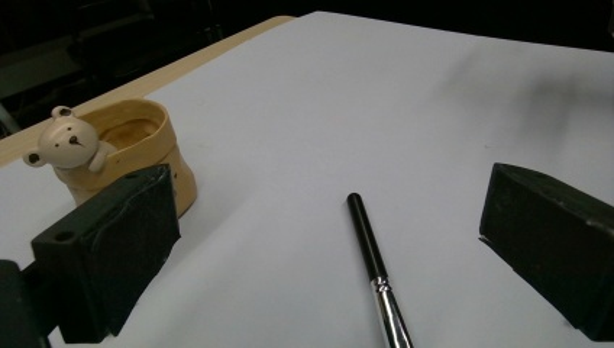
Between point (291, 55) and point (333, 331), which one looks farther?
point (291, 55)

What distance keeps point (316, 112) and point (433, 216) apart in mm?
172

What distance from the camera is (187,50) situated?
1.139m

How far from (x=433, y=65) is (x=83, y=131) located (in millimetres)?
401

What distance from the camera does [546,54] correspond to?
1.406ft

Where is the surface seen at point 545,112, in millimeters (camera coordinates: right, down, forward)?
(251, -65, 329)

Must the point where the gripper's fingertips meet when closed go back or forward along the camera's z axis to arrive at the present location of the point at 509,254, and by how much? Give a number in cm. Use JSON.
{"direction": "back", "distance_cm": 2.9}

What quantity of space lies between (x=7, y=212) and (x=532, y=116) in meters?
0.491

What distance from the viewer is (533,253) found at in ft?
0.247

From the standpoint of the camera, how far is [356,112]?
13.53 inches

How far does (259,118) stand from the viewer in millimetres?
341

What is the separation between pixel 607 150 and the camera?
282 millimetres

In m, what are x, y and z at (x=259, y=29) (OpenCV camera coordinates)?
(-0.091, -0.278, 0.603)

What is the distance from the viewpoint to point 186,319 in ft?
0.609

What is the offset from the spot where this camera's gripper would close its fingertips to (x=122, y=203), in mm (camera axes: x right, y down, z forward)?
(-51, 5, -42)

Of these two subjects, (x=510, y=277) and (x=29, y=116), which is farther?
(x=29, y=116)

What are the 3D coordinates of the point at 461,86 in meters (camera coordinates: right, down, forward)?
(0.185, -0.106, 0.377)

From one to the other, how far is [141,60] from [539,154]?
45.03 inches

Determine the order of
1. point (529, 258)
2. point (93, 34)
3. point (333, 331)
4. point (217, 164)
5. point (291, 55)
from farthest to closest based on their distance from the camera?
point (93, 34) → point (291, 55) → point (217, 164) → point (333, 331) → point (529, 258)

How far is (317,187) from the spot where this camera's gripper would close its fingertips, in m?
0.150

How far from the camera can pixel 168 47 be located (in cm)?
111.0

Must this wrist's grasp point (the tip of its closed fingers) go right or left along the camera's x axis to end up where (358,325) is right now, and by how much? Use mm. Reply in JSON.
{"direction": "right", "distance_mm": 20}

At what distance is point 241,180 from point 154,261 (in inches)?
7.67

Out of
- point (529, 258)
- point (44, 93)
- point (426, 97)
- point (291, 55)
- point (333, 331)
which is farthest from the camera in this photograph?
point (44, 93)

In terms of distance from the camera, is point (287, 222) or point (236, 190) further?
point (236, 190)

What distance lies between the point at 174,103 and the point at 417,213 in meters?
0.298

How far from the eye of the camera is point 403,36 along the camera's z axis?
0.498 metres
